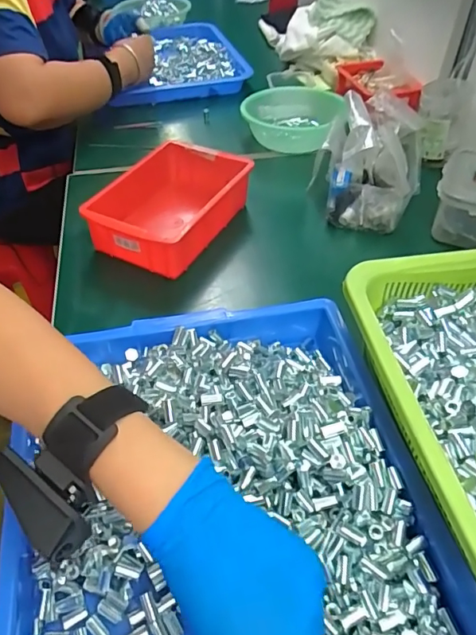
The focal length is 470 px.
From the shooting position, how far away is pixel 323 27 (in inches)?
36.23

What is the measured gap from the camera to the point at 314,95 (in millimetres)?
812

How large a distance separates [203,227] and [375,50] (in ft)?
2.08

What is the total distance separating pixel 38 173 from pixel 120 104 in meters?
0.20

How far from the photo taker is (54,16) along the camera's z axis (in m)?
0.84

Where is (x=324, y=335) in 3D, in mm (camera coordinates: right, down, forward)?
(81, 17, 470)

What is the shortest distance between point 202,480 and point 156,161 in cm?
47.6

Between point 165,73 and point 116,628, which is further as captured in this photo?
point 165,73

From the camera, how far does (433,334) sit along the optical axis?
0.40 m

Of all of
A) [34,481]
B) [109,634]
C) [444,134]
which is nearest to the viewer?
[34,481]

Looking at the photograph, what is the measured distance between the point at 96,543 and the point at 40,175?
2.481ft

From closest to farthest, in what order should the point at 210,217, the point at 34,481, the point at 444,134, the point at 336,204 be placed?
the point at 34,481 → the point at 210,217 → the point at 336,204 → the point at 444,134

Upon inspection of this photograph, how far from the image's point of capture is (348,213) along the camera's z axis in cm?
60.6

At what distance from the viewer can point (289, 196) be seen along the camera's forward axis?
704mm

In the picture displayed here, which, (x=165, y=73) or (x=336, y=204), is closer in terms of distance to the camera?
(x=336, y=204)

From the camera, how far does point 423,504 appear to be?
1.101 feet

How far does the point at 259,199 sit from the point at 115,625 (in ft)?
1.77

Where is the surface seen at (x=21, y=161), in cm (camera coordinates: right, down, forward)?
(-42.0, -30.0, 87.0)

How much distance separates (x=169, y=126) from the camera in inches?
32.33

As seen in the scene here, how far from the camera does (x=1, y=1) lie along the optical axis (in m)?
0.67

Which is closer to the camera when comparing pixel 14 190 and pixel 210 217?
pixel 210 217

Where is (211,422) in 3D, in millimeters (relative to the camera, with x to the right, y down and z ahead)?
(-21, 77, 347)

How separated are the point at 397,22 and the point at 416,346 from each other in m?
0.70
